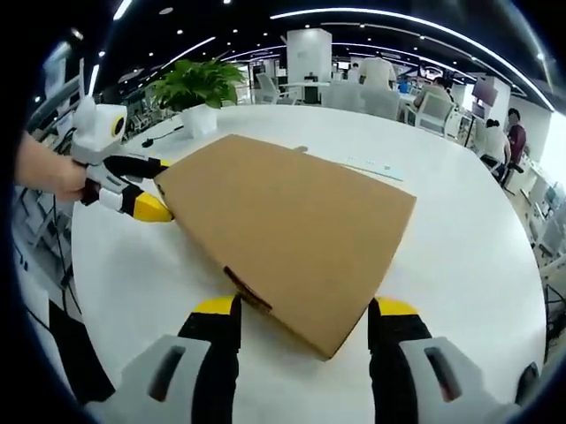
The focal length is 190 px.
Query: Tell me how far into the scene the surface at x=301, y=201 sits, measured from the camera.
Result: 0.143 meters
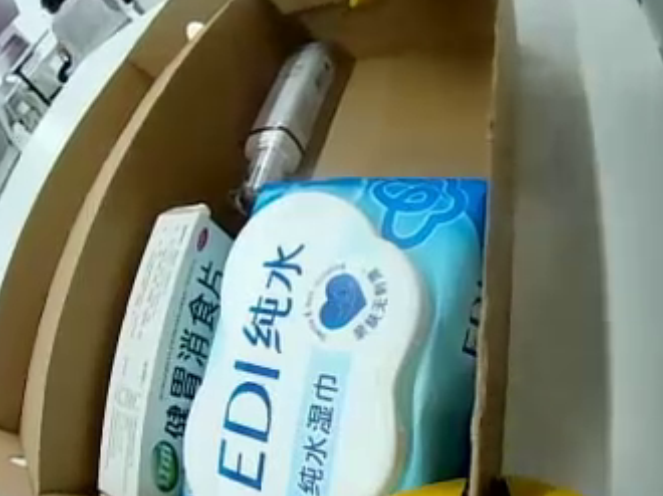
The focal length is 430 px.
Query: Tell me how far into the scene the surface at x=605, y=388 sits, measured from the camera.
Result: 0.127 meters
